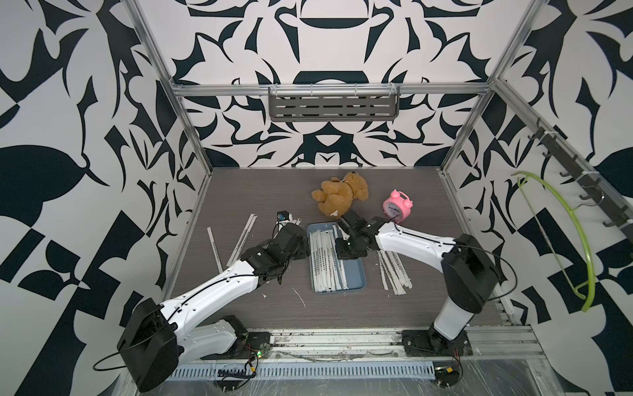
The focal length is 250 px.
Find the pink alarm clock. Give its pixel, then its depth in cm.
(397, 208), 99.3 cm
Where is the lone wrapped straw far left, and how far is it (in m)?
(210, 232), 1.002 m
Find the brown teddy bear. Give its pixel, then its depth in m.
(335, 196), 0.976 m
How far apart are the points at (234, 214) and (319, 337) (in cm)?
57.2
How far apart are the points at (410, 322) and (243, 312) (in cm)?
55.1
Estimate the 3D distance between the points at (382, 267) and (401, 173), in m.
0.539
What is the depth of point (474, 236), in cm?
106.0
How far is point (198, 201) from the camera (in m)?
1.170
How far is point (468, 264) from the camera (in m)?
0.532
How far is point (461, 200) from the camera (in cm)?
116.7
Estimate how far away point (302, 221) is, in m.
1.034
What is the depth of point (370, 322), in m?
0.803
